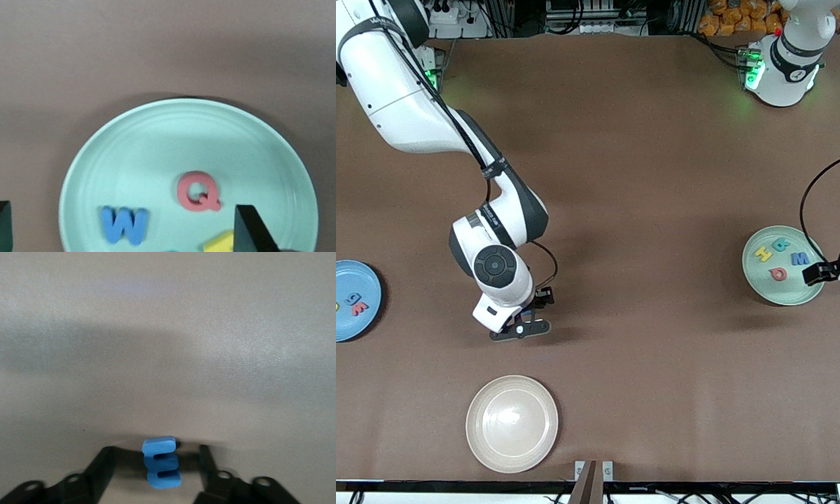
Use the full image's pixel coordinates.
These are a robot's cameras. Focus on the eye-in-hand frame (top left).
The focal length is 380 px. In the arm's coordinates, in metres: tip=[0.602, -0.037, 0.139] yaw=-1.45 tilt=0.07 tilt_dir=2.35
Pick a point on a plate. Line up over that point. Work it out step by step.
Plate: pixel (154, 154)
Where the gripper would land: (145, 133)
Error right in the image ≈ 0.007 m
Error up in the image ≈ -0.018 m
Image right, in the arm's axes = (cos(yaw), sin(yaw)) = (cos(-1.45), sin(-1.45)) = (0.121, -0.993)
Image up, in the arm's axes = (-sin(yaw), cos(yaw)) = (0.993, 0.121)
Move = error right × image right + error up × image up = 0.007 × (0.121, -0.993) + (-0.018) × (0.993, 0.121) = (-0.017, -0.009) m
Goal = tip + move = (0.602, -0.037) + (-0.017, -0.009) = (0.585, -0.046) m
Distance to move = √((-0.017)² + (-0.009)²) = 0.019 m
Already lined up (within 0.02 m)? 0.019 < 0.02, so yes
